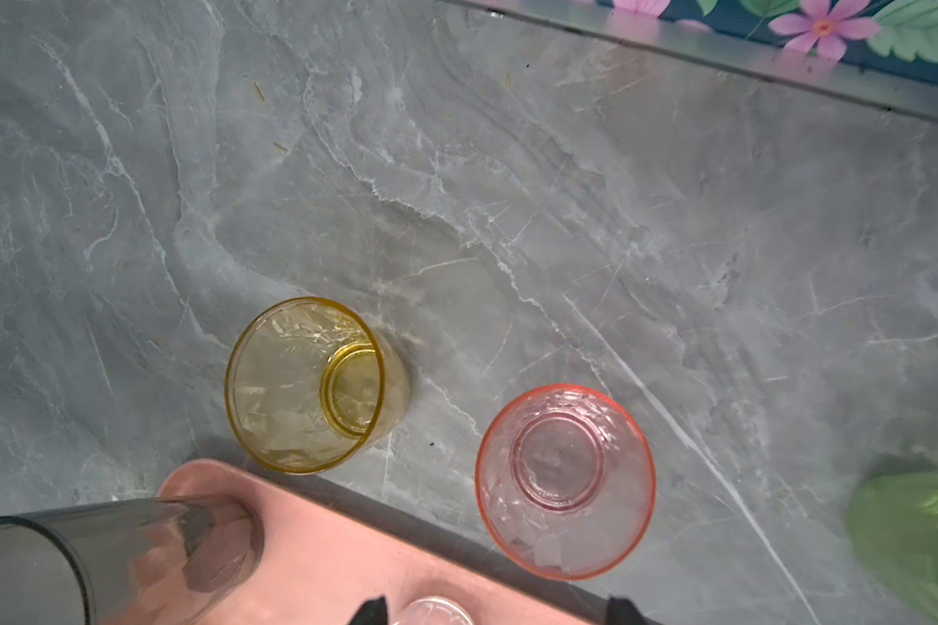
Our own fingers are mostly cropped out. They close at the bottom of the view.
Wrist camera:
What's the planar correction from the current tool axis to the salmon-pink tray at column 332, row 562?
Move 101 mm to the left and 174 mm down.
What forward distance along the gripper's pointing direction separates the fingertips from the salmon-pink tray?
164 mm forward.
